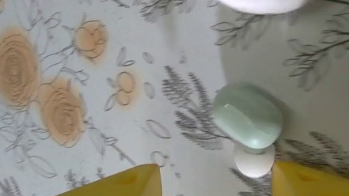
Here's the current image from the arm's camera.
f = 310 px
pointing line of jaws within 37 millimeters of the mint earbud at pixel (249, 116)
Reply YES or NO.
YES

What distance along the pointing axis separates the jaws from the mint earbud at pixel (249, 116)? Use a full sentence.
Along where the gripper points, the separation between its tips and the mint earbud at pixel (249, 116) is 10 millimeters.

